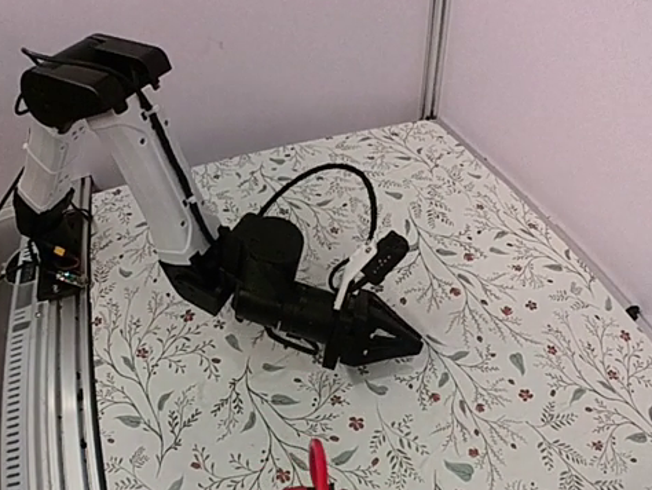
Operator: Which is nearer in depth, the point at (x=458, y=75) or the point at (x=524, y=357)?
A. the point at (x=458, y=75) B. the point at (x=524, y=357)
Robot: B
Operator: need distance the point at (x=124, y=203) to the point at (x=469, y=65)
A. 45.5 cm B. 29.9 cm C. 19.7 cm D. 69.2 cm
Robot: D
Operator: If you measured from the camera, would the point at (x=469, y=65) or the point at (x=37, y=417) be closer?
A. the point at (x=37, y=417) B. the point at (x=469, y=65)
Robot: A
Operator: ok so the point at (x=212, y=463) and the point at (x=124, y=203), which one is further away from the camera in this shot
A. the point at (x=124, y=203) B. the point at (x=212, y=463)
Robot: A
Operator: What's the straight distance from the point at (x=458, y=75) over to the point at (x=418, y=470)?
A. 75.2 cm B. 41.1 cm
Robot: A
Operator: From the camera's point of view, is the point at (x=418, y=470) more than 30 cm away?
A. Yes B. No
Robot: A
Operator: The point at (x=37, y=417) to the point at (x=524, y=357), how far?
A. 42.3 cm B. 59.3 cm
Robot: B
